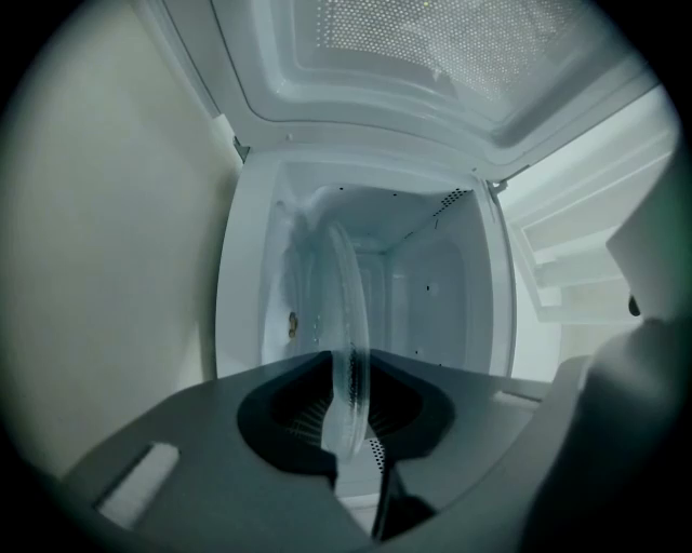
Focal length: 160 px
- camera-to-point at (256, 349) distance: 3.5 inches
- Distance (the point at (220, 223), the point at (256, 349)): 3.9 inches
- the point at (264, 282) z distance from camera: 4.1 inches
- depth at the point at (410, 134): 3.3 inches
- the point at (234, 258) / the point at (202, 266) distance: 1.2 inches
